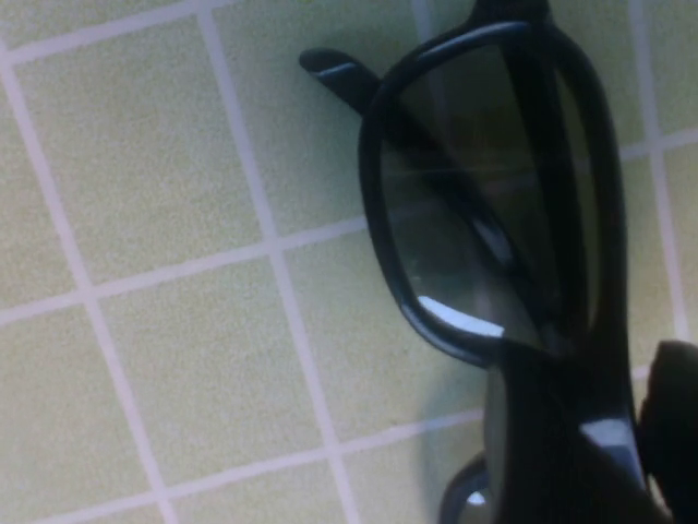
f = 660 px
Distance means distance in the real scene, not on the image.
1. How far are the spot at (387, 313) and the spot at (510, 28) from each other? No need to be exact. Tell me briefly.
Around 0.06m.
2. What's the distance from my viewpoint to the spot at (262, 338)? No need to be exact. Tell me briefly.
Depth: 0.14m.
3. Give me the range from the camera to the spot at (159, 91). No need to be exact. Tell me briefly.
Somewhere near 0.13m.
